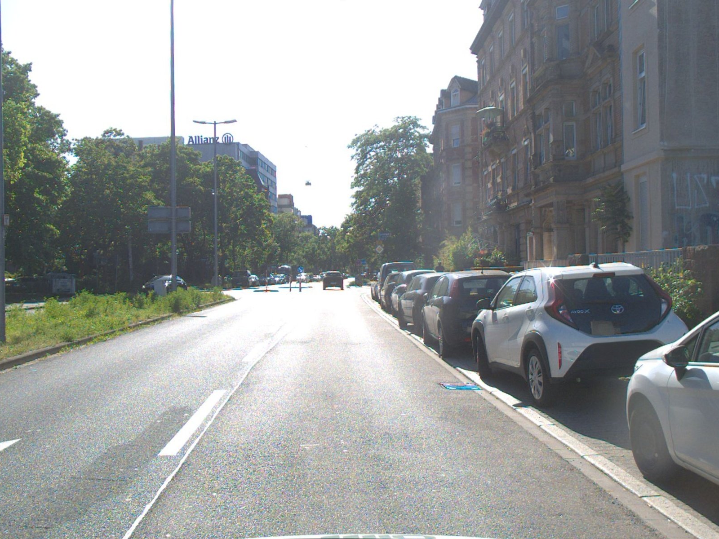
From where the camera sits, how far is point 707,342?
4.86 metres

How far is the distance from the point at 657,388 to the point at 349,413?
359cm

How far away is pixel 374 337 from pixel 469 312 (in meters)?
4.91

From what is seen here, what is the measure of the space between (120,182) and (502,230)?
32.0m

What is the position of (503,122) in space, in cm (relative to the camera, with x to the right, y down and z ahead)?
(849, -828, 4312)

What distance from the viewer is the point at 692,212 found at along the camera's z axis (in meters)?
21.0

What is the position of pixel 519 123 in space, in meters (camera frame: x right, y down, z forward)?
(8.47, -7.38, 38.61)

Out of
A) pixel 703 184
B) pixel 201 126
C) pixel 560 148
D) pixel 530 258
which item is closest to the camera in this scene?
pixel 703 184

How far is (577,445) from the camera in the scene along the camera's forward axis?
6565 millimetres

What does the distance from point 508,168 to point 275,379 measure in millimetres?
33524

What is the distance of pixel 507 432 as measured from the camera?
23.6 ft

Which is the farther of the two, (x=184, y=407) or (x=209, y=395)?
(x=209, y=395)

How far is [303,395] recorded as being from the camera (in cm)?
903

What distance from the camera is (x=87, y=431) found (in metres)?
6.78

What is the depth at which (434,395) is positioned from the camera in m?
9.30

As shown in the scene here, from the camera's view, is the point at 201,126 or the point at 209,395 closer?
the point at 209,395

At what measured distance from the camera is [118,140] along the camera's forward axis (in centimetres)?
7395

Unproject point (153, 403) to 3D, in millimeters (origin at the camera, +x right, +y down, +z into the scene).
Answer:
(-2402, 1481, 8386)

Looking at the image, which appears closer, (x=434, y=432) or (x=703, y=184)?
(x=434, y=432)

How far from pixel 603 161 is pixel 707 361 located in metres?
22.6

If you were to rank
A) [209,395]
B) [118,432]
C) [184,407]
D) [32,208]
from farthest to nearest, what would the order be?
[32,208], [209,395], [184,407], [118,432]

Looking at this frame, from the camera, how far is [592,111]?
27.0 meters

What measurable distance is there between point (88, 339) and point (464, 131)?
5610 centimetres
